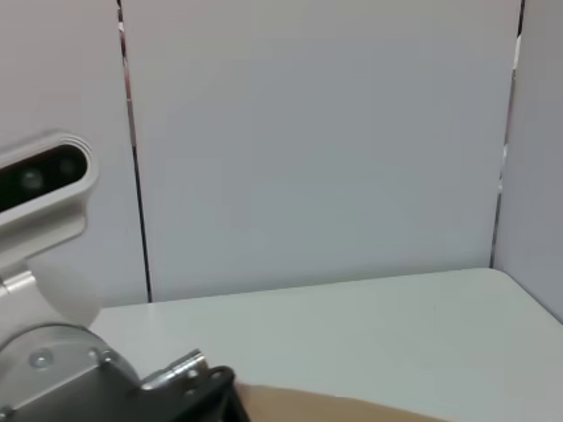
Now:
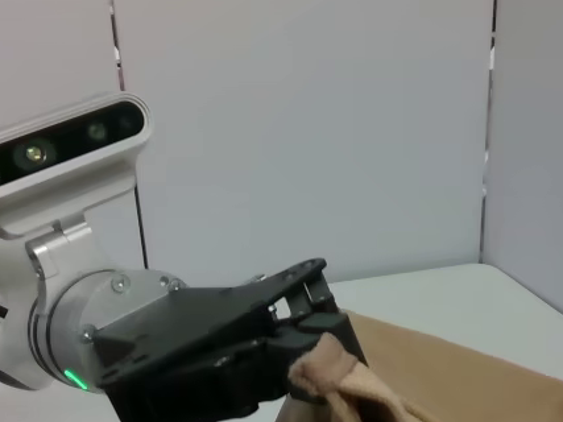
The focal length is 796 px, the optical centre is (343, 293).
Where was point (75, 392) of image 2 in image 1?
hidden
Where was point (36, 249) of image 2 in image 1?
out of view
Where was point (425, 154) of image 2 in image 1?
[437, 153]
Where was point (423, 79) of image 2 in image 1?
[439, 74]
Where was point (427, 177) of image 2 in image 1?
[438, 176]
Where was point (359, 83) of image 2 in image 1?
[369, 76]
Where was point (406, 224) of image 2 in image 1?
[414, 224]
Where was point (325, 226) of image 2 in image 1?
[328, 223]
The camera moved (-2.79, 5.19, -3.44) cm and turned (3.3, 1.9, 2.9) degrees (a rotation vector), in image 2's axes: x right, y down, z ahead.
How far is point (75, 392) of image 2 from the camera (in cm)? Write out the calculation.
Match in image 1: hidden, so can't triangulate
Depth by eye ≈ 71.7 cm
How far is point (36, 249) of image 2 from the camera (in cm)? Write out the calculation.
Match in image 1: out of view, so can't triangulate
Depth by eye ≈ 37.0 cm
